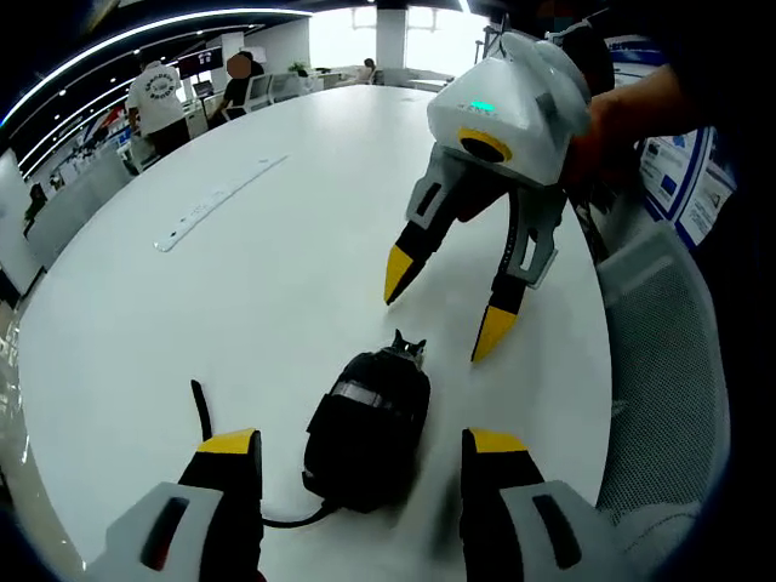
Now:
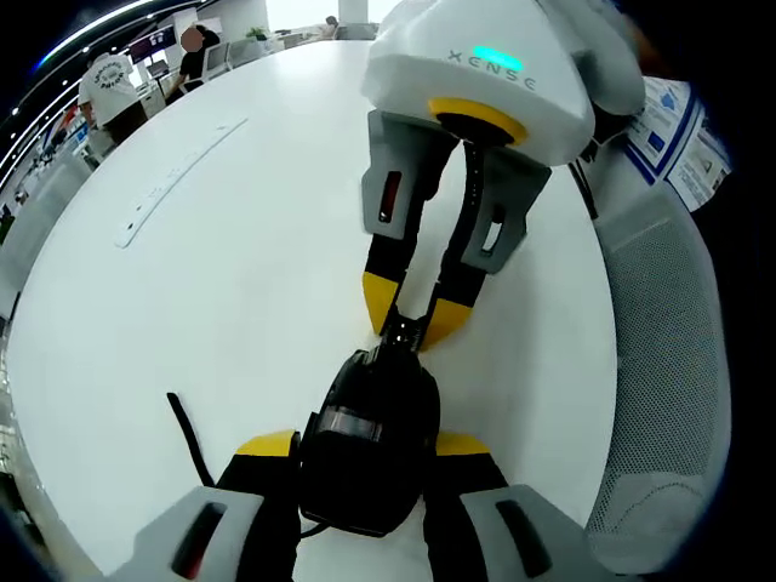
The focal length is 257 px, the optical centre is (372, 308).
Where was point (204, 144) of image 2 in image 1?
[248, 172]
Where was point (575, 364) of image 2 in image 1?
[573, 392]
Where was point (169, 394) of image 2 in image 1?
[192, 381]
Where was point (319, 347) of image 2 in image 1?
[338, 356]
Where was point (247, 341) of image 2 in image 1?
[275, 344]
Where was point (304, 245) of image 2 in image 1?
[334, 271]
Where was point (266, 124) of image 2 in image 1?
[306, 162]
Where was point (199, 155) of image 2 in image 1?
[243, 182]
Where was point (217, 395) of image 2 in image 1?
[239, 387]
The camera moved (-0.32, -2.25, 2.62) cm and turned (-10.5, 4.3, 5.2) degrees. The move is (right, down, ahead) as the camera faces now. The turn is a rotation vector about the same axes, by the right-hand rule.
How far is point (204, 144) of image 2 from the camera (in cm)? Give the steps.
Match in image 1: (248, 172)
Lens distortion: too large to triangulate
Depth ≈ 28.7 cm
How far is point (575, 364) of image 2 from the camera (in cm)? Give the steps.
Match in image 1: (573, 392)
Lens distortion: too large to triangulate
Depth ≈ 17.2 cm
